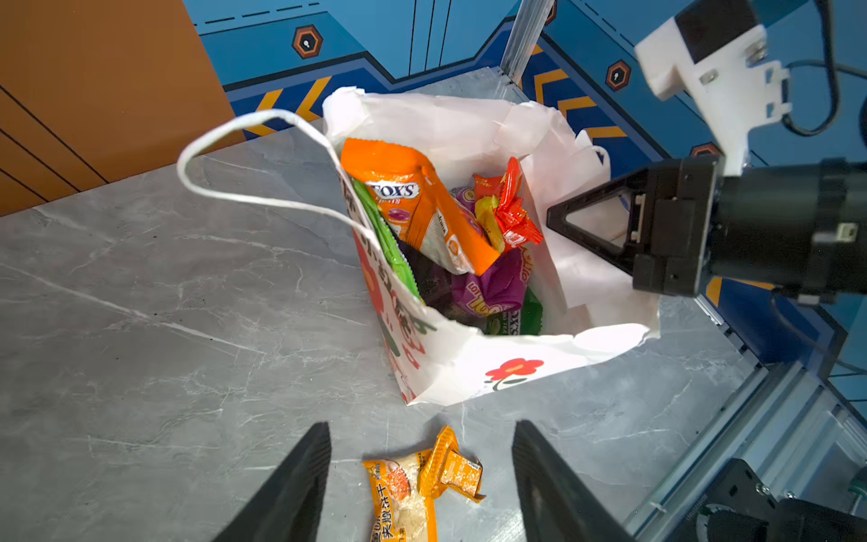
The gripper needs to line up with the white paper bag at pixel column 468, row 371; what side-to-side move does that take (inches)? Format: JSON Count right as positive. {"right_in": 1.3}
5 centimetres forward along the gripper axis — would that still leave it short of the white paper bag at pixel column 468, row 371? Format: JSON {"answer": true}
